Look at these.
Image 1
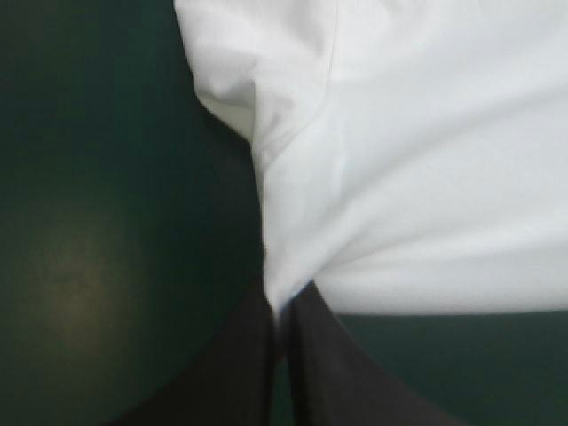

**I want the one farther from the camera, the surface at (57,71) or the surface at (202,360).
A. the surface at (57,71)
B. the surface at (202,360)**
A. the surface at (57,71)

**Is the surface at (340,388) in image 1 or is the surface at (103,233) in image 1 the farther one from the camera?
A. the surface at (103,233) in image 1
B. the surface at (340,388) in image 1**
A. the surface at (103,233) in image 1

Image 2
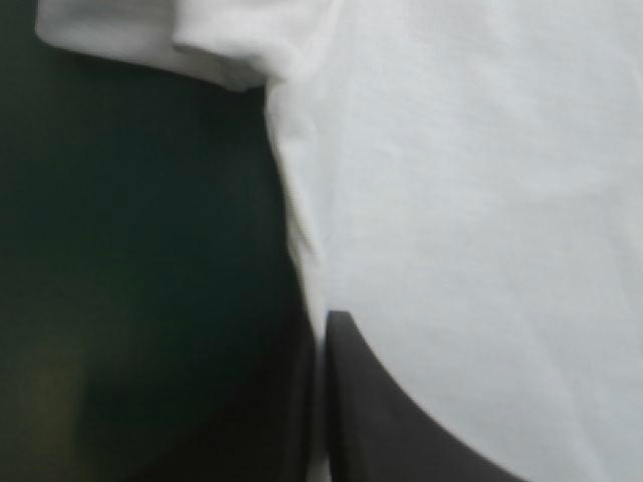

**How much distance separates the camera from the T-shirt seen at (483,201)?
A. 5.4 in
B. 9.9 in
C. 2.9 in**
A. 5.4 in

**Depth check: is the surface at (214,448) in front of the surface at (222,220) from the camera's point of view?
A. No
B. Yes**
B. Yes

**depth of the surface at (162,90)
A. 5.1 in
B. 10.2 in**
A. 5.1 in

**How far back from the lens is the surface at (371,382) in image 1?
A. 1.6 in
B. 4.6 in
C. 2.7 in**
C. 2.7 in

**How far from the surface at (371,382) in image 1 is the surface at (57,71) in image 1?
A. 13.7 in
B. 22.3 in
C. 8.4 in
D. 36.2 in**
C. 8.4 in

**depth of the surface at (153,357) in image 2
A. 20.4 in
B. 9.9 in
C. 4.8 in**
C. 4.8 in

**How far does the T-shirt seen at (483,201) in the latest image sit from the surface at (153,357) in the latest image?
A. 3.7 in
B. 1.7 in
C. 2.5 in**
A. 3.7 in

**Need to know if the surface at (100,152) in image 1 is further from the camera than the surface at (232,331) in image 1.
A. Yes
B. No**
A. Yes

